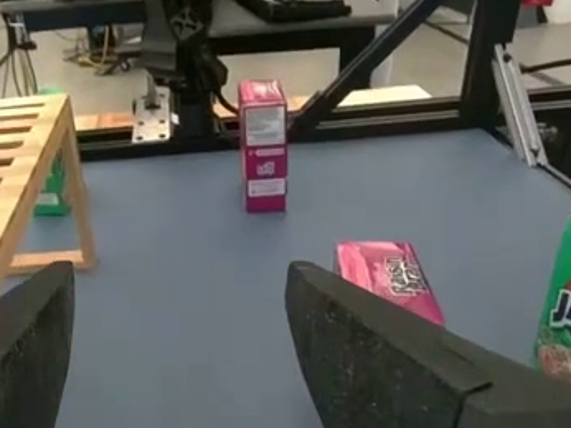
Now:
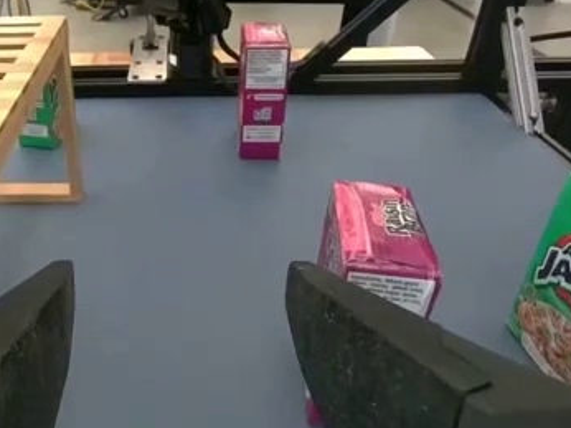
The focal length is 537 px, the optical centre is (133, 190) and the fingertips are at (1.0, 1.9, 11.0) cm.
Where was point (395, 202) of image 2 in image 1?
[398, 260]
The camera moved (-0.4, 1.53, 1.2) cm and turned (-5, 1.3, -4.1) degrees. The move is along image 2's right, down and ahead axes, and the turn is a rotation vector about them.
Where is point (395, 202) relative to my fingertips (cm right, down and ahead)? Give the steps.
Same point in image 1: (398, 260)
Lens distortion: small
With the camera's turn undone = (398, 260) rotated by (5, -1.3, 4.1) degrees = (377, 230)
Parallax in y = 230 − 202 = 28 px
Pixels from centre = 230 − 190 = 40 px
Depth = (focal length × move down − pixels from centre × move ahead) / parallax = (537 × 1.53 − 40 × 1.2) / 28 = (821.61 − 48) / 28 = 773.61 / 28 = 27.6 cm
Right of the camera = (x − centre x) × depth / focal length = (395 − 133) × 27.6 / 537 = 13.5 cm
Down from the camera = (y − centre y) × depth / focal length = (202 − 190) × 27.6 / 537 = 0.6 cm
From the fingertips = (right, down, depth) − fingertips = (13.5, 0.6, 27.6) − (1.0, 1.9, 11.0) = (12.5, -1.3, 16.6) cm
Between the fingers? no
